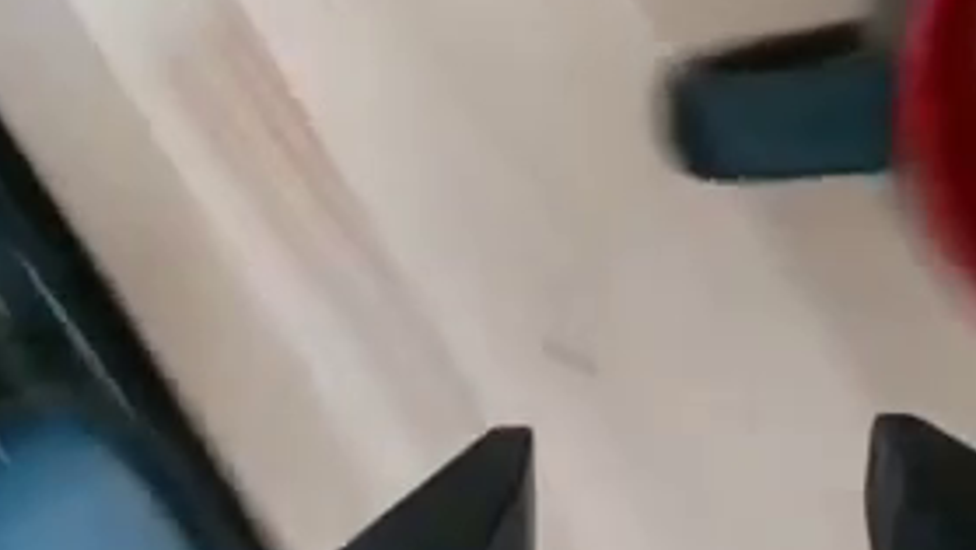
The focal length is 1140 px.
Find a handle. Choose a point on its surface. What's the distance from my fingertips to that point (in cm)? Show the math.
Where the fingertips would meet: at (712, 478), depth ~ 10.9 cm
Handle: at (781, 106), depth ~ 24.5 cm
Forward = object depth - fingertip depth = 24.5 - 10.9 = 13.6 cm
Right of the fingertips ~ 2.8 cm
Down from the fingertips ~ -5.7 cm
Straight-line distance = sqrt(forward**2 + right**2 + down**2) = sqrt(13.6**2 + 2.8**2 + (-5.7)**2) = 15.0 cm
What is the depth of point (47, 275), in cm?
32.6
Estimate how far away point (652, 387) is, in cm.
29.6
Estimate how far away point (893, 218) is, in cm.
26.2
